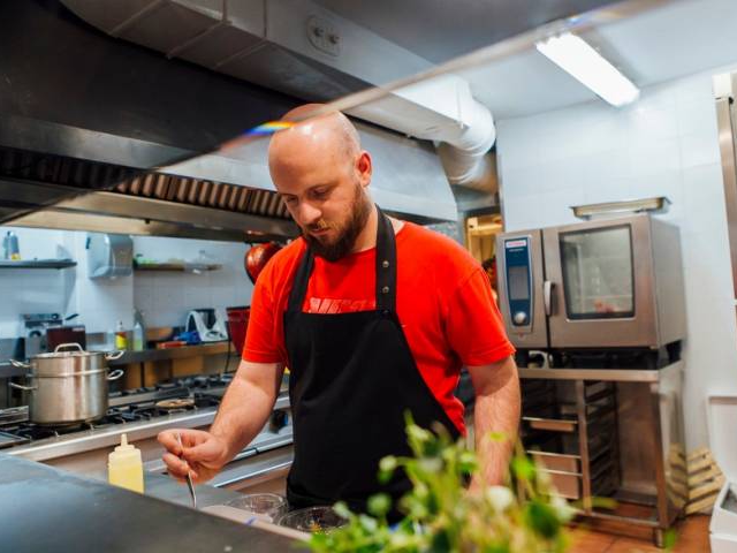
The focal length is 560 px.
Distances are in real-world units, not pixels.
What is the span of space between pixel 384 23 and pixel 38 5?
3.47 feet

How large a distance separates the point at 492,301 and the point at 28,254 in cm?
430

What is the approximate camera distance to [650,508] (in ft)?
11.1

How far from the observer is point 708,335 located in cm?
343

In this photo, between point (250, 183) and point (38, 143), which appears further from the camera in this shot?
point (250, 183)

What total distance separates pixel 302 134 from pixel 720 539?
2.62 m

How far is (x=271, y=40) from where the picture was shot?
1781mm

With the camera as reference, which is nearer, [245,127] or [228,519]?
[228,519]

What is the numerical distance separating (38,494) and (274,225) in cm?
218

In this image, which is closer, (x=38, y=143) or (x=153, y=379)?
(x=38, y=143)

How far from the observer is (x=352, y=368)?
4.33ft

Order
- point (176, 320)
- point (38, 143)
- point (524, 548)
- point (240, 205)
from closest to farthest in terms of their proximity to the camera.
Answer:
point (524, 548), point (38, 143), point (240, 205), point (176, 320)

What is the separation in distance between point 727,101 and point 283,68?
5.72 ft

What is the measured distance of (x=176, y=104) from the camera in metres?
1.84

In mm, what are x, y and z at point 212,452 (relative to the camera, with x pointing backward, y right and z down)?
(-1184, -329, 371)

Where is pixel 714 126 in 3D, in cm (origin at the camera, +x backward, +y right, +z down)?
(-339, 210, -91)

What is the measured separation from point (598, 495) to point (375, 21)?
9.93 feet

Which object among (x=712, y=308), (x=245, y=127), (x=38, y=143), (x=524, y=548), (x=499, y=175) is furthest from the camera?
(x=499, y=175)

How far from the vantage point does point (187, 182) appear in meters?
2.61

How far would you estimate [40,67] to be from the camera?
1.52 m

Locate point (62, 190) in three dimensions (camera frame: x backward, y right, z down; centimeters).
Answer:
(-213, -116, -33)

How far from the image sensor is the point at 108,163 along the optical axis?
1.70 meters

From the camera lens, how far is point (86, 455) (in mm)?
1916
